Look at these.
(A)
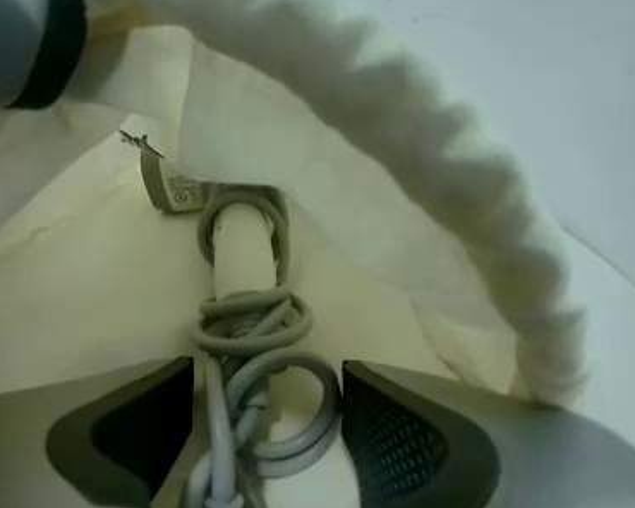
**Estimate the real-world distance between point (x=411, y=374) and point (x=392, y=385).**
1.0 cm.

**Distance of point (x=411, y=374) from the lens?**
7.9 cm.

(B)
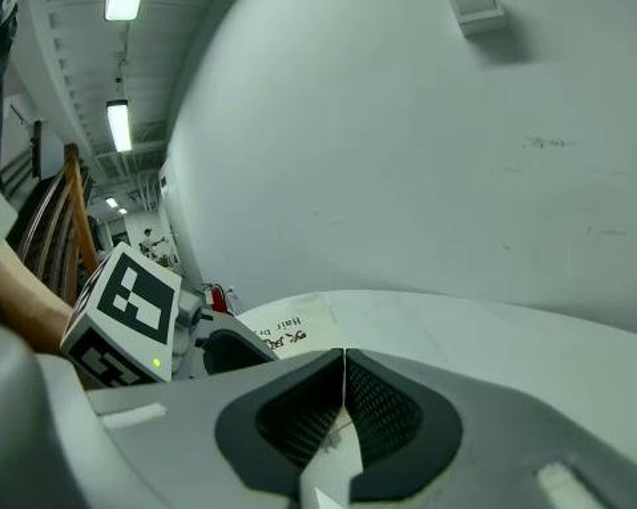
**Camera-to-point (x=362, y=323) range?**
40.0 cm.

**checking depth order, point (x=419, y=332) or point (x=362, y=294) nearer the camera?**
Point (x=419, y=332).

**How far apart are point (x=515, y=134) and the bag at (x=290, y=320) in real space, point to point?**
52.0 cm.

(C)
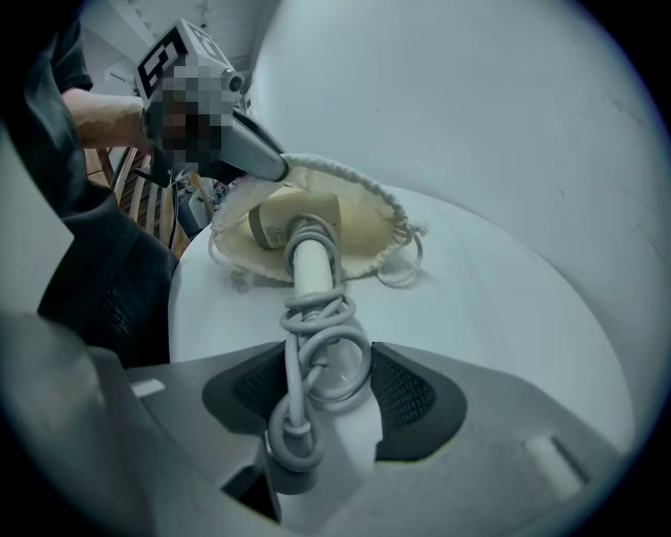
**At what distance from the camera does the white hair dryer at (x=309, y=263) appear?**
11.2 cm.

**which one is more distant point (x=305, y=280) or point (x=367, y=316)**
Point (x=367, y=316).

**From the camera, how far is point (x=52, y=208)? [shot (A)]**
19.7 cm.

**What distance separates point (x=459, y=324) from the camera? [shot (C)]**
12.2 cm.

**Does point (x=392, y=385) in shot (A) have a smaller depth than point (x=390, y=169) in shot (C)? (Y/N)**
Y.

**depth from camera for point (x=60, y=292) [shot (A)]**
13.7 cm.

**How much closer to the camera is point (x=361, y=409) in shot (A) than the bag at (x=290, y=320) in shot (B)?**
28.5 cm.

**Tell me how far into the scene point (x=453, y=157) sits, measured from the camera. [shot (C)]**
26.2 cm.

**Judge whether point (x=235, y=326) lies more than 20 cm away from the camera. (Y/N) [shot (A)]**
N.

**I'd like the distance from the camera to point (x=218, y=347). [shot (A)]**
8.2 cm.

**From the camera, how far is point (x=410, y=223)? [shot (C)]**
14.7 cm.

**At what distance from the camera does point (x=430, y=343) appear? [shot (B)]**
29.5 cm.

